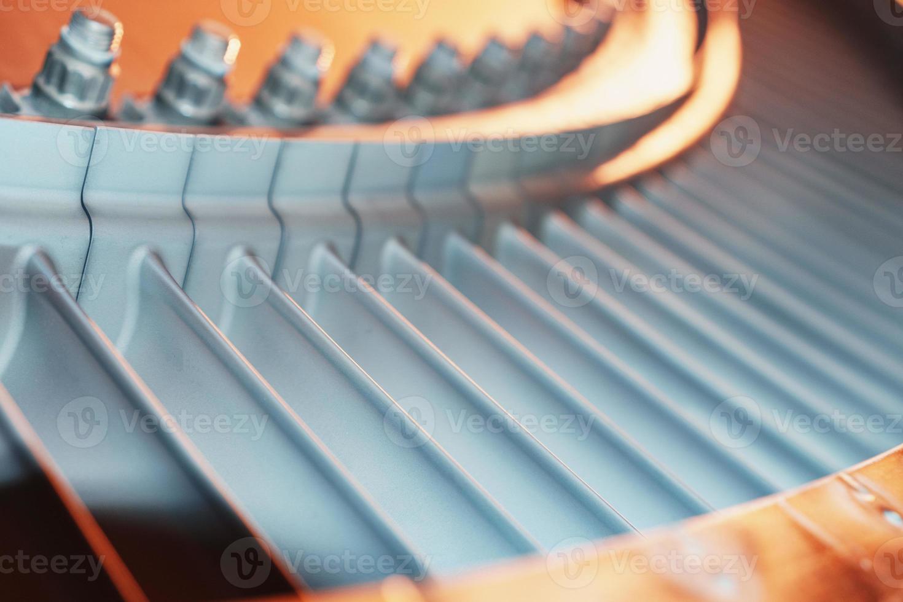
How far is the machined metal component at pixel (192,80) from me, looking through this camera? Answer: 23.4 inches.
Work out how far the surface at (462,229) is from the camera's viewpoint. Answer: 25.3 inches.
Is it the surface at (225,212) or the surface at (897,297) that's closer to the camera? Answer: The surface at (225,212).
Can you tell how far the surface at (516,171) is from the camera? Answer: 27.5 inches.
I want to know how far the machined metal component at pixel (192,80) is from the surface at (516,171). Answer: 7.1 inches.
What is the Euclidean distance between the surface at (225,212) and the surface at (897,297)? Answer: 14.8 inches.
